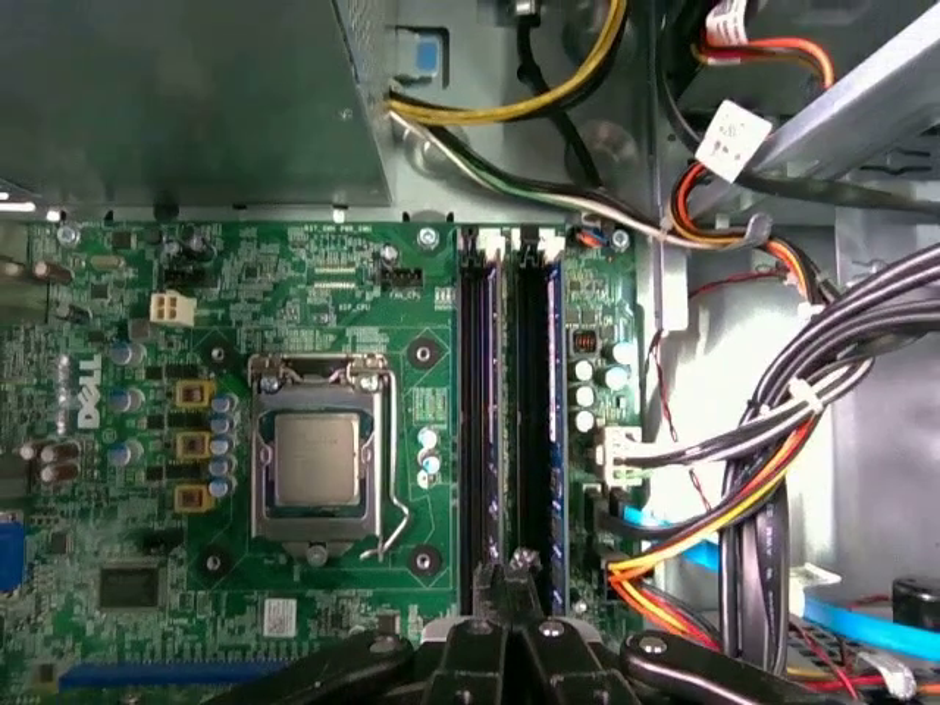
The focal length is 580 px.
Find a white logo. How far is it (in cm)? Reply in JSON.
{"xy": [90, 417], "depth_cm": 20.9}
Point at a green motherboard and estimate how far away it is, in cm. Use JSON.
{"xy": [229, 395], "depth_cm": 20.9}
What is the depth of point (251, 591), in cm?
20.7
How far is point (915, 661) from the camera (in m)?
0.178
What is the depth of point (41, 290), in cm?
21.1
